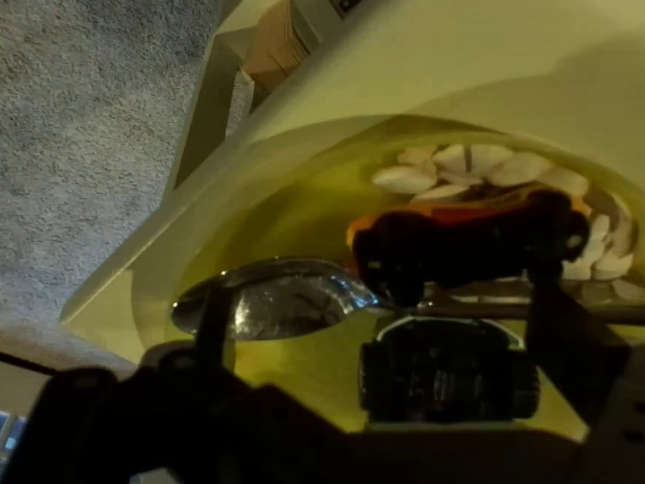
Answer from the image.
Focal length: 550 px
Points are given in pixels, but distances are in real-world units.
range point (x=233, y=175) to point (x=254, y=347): 0.086m
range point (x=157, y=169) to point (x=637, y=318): 1.479m
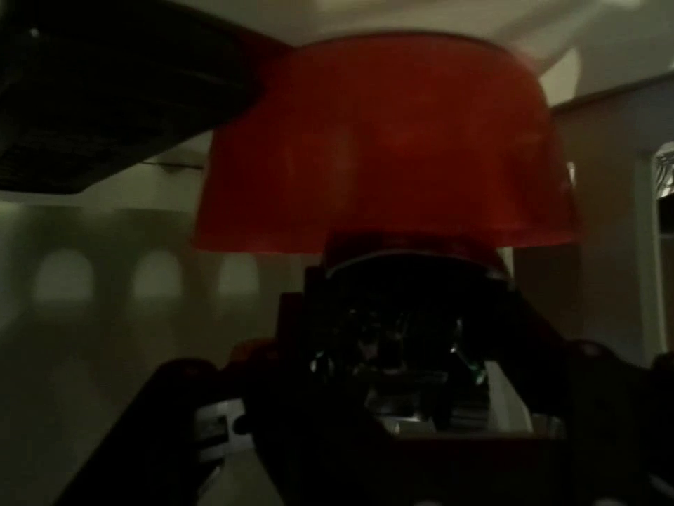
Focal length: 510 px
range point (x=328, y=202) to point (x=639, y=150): 0.112m
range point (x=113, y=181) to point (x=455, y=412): 0.188m
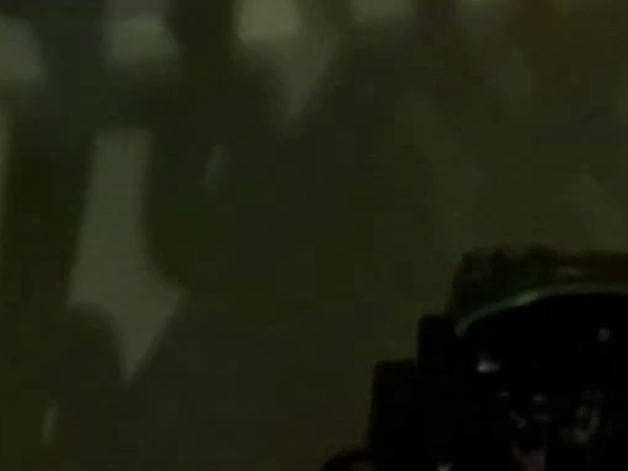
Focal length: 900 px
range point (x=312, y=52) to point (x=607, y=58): 0.124m
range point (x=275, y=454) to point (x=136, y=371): 0.057m
